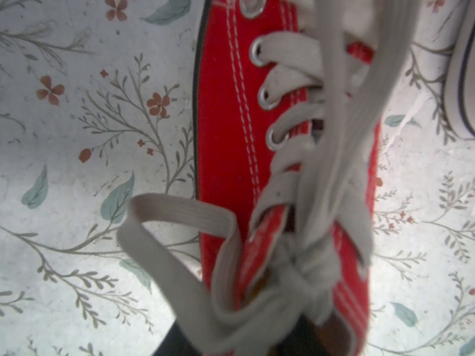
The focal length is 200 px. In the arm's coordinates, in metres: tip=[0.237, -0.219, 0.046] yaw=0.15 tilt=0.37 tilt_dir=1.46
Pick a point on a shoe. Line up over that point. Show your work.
Shoe: pixel (287, 141)
Where the gripper would land: (233, 257)
Offset right in the picture ≈ 0.016 m
Offset up in the picture ≈ 0.065 m
Picture right, in the arm's axes = (cos(yaw), sin(yaw)) = (cos(0.15), sin(0.15)) = (0.989, 0.149)
Picture up, in the arm's axes = (-sin(yaw), cos(yaw)) = (-0.149, 0.989)
Move = offset right × picture right + offset up × picture up = 0.016 × (0.989, 0.149) + 0.065 × (-0.149, 0.989) = (0.006, 0.067) m
Goal = tip + move = (0.237, -0.219) + (0.006, 0.067) = (0.243, -0.152) m
Length of the move = √(0.006² + 0.067²) = 0.067 m
Lined up before the move (within 0.02 m)? 0.067 ≥ 0.02, so no
